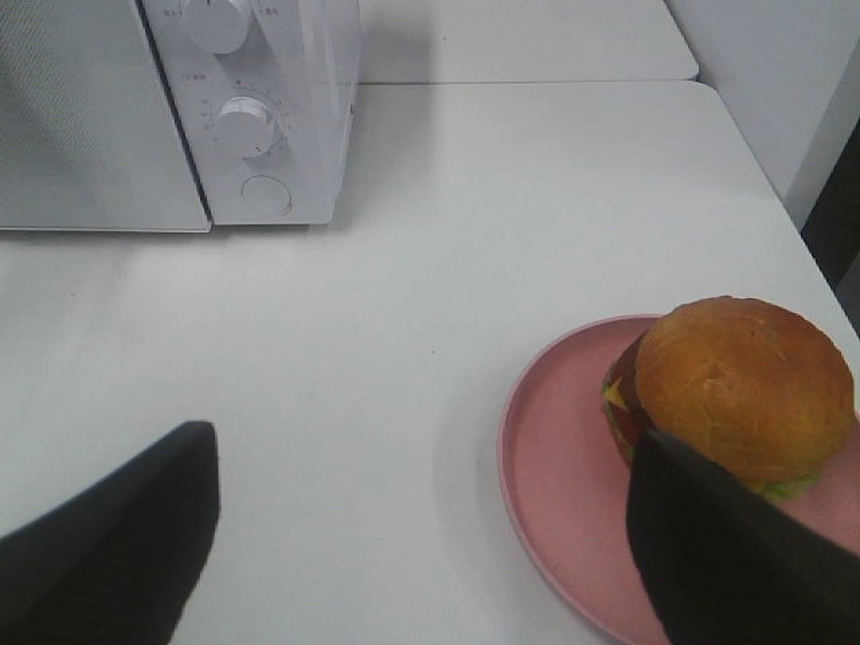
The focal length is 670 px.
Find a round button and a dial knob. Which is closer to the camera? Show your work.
Round button: at (264, 194), depth ≈ 50.2 cm
Dial knob: at (217, 26), depth ≈ 39.5 cm
Compare the depths: 39.5 < 50.2
Answer: dial knob
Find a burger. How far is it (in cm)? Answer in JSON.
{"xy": [739, 376], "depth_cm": 29.7}
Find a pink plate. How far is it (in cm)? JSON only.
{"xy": [562, 470], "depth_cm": 37.8}
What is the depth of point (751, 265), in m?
0.51
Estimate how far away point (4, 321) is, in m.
0.47
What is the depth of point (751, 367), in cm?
29.8
